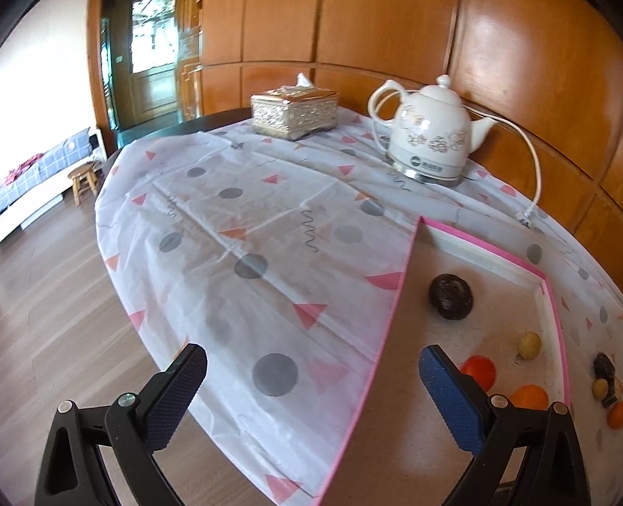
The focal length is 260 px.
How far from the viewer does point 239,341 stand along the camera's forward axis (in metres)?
0.17

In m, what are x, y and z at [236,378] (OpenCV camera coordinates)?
(-0.050, 0.083, 0.150)

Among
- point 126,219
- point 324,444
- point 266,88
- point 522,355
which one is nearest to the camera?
point 324,444

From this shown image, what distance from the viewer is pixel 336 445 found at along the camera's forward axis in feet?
0.40

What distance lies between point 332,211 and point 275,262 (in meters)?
0.10

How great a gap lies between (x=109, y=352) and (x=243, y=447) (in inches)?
6.11

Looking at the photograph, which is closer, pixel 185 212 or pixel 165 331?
pixel 165 331

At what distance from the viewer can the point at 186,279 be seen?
0.20 m

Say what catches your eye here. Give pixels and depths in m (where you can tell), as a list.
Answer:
- red fruit [478, 371]: 0.132 m
- small yellow fruit [529, 345]
- silver tissue box [293, 111]: 0.432 m
- white electric kettle [432, 145]: 0.343 m
- pink-rimmed tray [556, 309]
- stool [82, 170]

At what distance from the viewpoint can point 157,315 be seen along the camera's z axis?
190mm

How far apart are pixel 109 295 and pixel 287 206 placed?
0.23 meters

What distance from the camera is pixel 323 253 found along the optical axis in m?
0.24

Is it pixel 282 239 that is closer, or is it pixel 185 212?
pixel 282 239

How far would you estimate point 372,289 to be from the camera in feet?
0.69

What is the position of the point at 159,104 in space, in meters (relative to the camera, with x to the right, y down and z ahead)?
(-2.281, -2.301, 2.858)

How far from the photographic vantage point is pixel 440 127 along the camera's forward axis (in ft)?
1.07

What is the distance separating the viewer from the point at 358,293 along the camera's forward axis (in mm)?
206

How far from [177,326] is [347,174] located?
1.015ft
